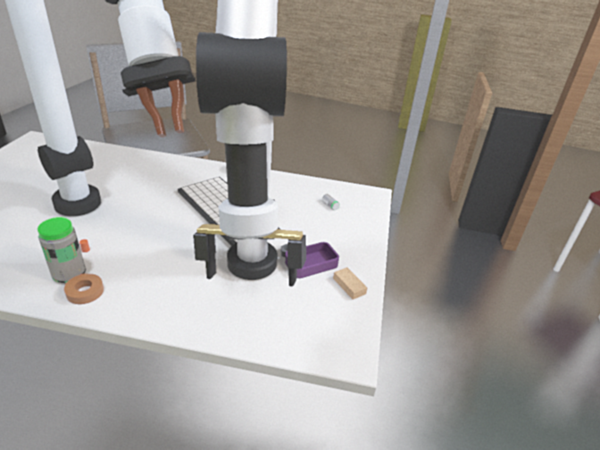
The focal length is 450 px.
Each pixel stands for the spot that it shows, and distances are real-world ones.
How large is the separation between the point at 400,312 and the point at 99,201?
135.7 centimetres

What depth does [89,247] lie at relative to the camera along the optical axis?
3.367ft

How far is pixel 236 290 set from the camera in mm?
955

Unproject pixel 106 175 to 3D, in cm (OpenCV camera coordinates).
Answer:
(-54.2, -13.9, 129.2)

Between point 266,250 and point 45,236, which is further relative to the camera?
point 266,250

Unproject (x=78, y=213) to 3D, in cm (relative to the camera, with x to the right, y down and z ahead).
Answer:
(-53.9, -2.7, 112.1)

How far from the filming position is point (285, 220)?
117.3cm

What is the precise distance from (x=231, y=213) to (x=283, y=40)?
198 mm

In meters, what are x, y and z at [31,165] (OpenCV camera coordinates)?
(-0.758, -0.168, 1.308)

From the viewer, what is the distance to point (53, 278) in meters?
0.934

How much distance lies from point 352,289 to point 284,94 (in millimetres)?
557

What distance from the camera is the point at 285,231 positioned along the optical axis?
1.839 feet

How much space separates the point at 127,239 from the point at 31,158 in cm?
51.7

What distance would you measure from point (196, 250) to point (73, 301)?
0.456m

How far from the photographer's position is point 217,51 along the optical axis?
18.25 inches

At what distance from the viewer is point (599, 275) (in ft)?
7.597

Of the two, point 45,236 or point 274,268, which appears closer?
point 45,236

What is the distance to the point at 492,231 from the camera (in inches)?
100.36

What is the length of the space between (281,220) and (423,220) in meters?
1.638

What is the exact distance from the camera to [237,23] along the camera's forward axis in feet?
1.577
